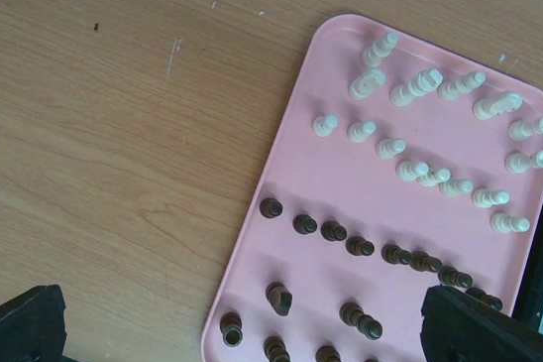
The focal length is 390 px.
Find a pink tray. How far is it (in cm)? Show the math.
Pixel: (386, 209)
Edges: (257, 189), (518, 287)
Size in the image = √((518 - 257)² + (287 - 189)²) = 279 px
Actual size ≈ 22.2 cm
Distance = focal length · actual size / size in the image = 390 · 22.2 / 279 = 31.0 cm
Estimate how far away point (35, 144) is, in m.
0.296
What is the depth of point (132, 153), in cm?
30.2
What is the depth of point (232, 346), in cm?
26.2
